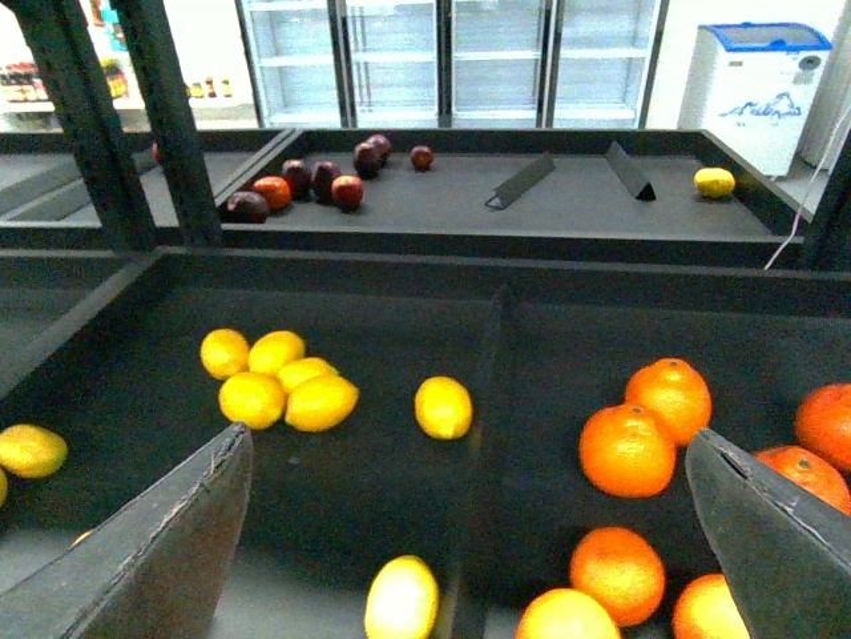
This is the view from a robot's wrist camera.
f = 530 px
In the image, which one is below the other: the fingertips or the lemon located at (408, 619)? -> The lemon located at (408, 619).
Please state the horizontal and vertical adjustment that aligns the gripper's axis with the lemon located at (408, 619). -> Left: 2.2cm, then down: 34.2cm.
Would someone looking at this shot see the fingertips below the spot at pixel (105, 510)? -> No.
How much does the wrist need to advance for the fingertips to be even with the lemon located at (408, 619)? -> 17.0cm.
